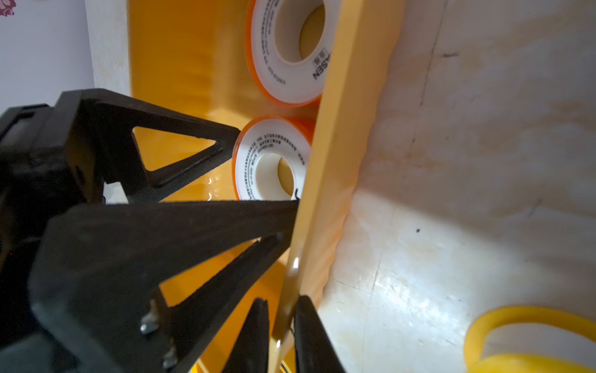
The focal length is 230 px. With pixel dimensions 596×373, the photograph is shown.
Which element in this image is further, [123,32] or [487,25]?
[123,32]

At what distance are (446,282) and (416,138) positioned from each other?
0.211ft

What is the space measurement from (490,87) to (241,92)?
152mm

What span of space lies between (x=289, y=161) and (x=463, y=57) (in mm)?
89

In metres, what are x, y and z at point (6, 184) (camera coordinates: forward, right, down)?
(0.062, -0.086, -0.001)

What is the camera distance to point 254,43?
0.14 meters

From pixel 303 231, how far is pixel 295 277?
1.8 cm

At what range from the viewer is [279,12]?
0.410ft

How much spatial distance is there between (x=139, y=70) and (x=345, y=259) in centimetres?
18.7

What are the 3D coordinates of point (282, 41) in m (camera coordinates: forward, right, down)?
(0.132, -0.009, -0.079)

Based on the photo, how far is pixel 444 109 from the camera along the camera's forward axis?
4.08 inches

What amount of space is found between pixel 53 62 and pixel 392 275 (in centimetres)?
71.6

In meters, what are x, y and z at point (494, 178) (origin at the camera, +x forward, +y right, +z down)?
(0.098, 0.078, -0.003)

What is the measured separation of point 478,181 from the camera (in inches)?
3.98

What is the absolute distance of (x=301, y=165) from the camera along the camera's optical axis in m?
0.13

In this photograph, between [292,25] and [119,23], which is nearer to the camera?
[292,25]

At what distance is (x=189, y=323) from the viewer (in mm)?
79

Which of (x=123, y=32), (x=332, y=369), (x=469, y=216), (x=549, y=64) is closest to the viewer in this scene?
(x=332, y=369)

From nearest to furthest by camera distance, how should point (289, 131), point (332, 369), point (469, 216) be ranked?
point (332, 369)
point (469, 216)
point (289, 131)

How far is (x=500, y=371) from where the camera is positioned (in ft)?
0.28

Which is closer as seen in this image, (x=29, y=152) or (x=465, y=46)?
(x=29, y=152)

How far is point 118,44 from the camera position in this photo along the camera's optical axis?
340 mm

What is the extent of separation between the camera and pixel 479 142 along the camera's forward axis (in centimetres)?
9.9
